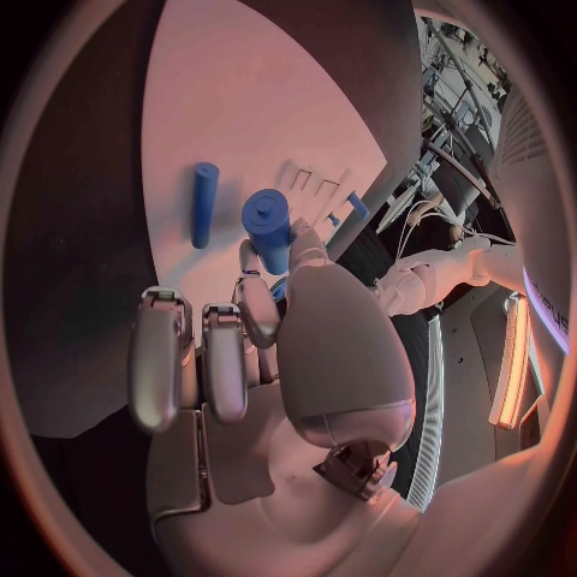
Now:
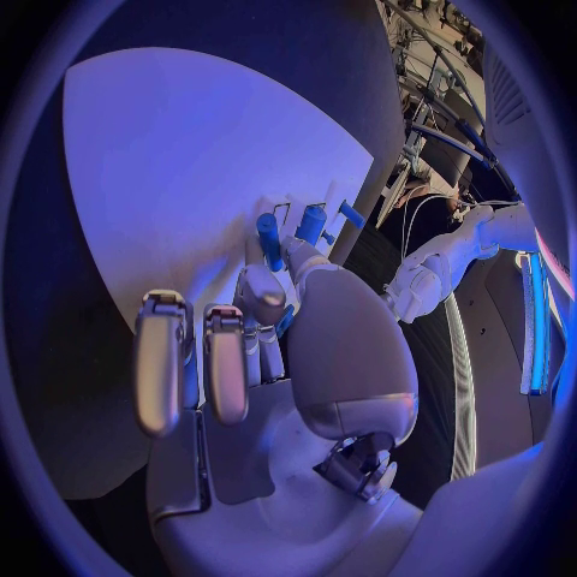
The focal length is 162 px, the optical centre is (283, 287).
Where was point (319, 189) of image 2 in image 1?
[336, 169]
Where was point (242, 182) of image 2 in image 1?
[277, 139]
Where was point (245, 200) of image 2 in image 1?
[276, 156]
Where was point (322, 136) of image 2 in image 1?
[347, 125]
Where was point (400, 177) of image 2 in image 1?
[408, 191]
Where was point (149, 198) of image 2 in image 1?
[204, 122]
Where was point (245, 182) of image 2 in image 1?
[280, 140]
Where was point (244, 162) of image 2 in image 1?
[283, 124]
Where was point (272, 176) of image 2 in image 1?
[301, 144]
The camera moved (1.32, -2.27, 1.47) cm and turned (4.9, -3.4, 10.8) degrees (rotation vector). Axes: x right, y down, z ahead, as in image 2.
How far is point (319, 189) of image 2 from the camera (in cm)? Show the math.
Match in image 1: (336, 169)
Lens distortion: too large to triangulate
Depth by eye ≈ 17.0 cm
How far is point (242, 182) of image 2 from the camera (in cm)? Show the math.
Match in image 1: (277, 139)
Lens distortion: too large to triangulate
Depth by eye ≈ 9.4 cm
